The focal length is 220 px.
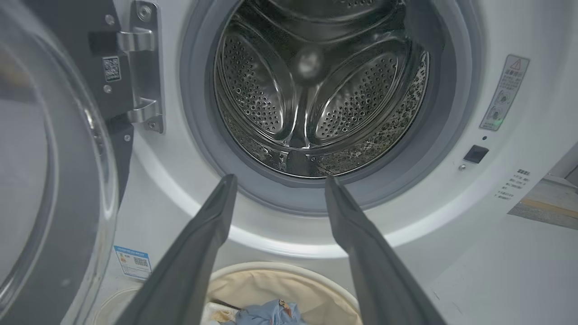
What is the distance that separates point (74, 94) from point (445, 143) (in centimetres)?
36.5

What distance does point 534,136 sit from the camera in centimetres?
23.6

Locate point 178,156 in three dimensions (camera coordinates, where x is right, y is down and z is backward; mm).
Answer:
(-152, -3, -302)

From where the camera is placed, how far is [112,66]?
191mm

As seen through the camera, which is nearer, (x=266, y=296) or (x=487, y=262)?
(x=266, y=296)

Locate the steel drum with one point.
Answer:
(311, 90)

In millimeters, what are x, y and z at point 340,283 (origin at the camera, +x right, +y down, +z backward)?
(98, 234, -412)

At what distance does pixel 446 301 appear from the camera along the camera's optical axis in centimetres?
63.0

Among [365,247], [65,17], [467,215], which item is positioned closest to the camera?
[365,247]

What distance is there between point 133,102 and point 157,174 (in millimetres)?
115

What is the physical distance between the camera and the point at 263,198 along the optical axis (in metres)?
0.341

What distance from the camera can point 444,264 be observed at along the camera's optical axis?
0.370 metres

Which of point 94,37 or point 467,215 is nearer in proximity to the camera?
point 94,37

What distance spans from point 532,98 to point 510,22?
0.294 ft

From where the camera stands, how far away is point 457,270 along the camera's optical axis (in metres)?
0.731

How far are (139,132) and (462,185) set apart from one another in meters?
0.436

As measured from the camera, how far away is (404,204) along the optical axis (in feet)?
1.077

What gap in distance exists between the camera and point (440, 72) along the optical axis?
0.242 m
